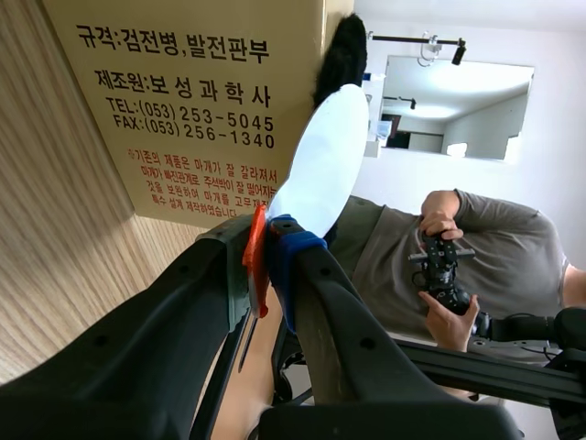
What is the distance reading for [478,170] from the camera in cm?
224.5

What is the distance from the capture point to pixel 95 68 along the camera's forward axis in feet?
0.460

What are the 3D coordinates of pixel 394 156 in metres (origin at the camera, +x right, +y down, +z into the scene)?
(0.631, -0.406, 2.367)

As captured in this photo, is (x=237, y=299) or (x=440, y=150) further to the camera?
(x=440, y=150)

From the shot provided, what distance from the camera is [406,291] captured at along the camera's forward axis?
0.931 metres

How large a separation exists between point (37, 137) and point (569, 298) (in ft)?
3.696

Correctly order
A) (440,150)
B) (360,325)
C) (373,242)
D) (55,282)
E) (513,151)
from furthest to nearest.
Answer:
(440,150), (513,151), (373,242), (55,282), (360,325)

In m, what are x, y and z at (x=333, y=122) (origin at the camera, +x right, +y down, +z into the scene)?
(0.013, -0.036, 0.137)

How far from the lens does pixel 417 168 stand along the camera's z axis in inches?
92.29

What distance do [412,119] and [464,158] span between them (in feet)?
1.549

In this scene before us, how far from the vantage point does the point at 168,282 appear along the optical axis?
0.267 ft

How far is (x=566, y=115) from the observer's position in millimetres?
2072

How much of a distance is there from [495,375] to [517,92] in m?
2.165

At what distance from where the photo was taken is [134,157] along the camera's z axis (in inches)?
6.69

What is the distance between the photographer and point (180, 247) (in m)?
0.272

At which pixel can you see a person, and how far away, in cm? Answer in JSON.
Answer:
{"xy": [512, 244], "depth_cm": 93.8}

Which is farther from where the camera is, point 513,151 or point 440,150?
point 440,150

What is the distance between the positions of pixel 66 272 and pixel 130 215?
49 millimetres
